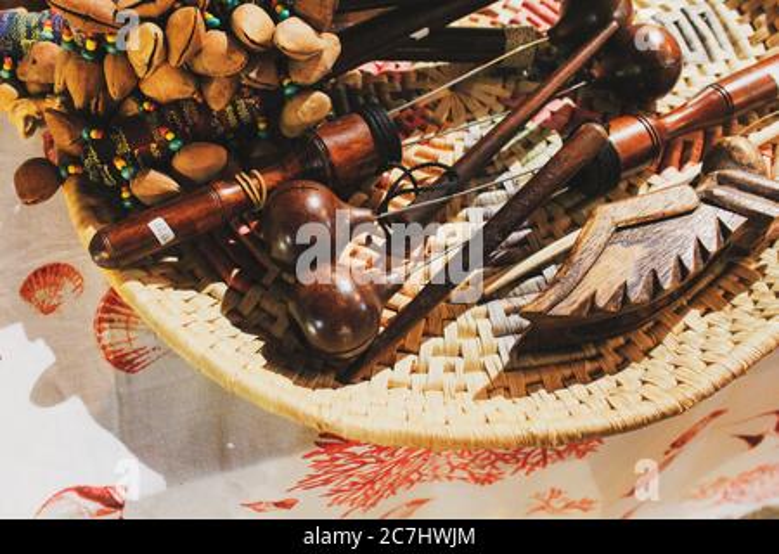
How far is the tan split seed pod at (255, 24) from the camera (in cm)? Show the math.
Edge pixels: (252, 3), (253, 50)
Actual size ≈ 3.8 cm
Size in the image = √((253 - 252)² + (50 - 3)²) = 47 px
Focal length ≈ 770 px
Depth = focal length × actual size / size in the image = 770 × 3.8 / 47 = 62.3 cm
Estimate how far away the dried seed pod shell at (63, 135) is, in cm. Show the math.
Edge pixels: (62, 112), (62, 152)
Actual size ≈ 3.5 cm
Size in the image = 152 - 112 = 40 px
Depth = focal length × actual size / size in the image = 770 × 3.5 / 40 = 67.4 cm
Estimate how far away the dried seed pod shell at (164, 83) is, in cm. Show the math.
Edge pixels: (138, 85), (196, 85)
Actual size ≈ 4.8 cm
Size in the image = 196 - 138 = 58 px
Depth = focal length × actual size / size in the image = 770 × 4.8 / 58 = 63.7 cm
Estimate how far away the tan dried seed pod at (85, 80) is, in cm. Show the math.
Edge pixels: (80, 56), (80, 110)
Actual size ≈ 4.5 cm
Size in the image = 110 - 56 = 54 px
Depth = focal length × actual size / size in the image = 770 × 4.5 / 54 = 64.2 cm
